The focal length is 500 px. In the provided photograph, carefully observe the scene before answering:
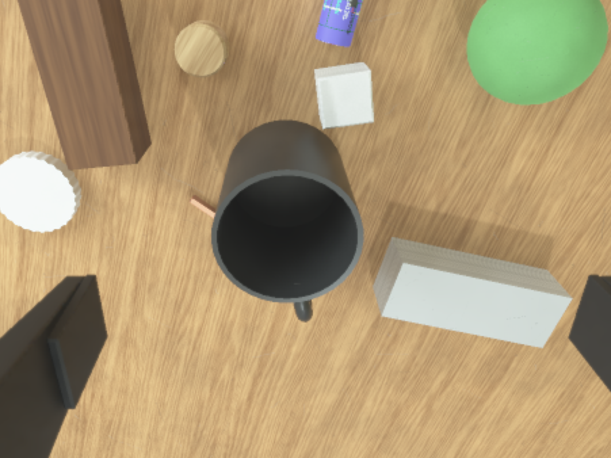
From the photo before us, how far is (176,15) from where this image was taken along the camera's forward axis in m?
0.285

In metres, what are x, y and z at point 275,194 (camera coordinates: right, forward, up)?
(-0.021, 0.339, 0.024)

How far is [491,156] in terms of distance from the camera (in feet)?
1.110

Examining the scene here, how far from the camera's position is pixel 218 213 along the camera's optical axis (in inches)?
9.85

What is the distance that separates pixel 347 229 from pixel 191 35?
5.56 inches

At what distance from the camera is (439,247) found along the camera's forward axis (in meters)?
0.369

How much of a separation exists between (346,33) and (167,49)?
0.109 meters

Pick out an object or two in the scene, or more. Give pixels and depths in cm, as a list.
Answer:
- block (344, 95): 28.3 cm
- mug (286, 216): 34.7 cm
- cylinder (202, 49): 27.3 cm
- ball (537, 38): 24.2 cm

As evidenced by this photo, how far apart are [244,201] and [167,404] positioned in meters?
0.212

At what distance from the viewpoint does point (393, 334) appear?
1.334 feet

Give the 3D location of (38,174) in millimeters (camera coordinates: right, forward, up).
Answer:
(-177, 315, 36)

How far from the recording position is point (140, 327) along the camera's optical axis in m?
0.392

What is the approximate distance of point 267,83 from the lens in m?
0.307

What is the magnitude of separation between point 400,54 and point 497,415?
1.076ft

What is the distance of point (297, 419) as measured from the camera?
0.448 m
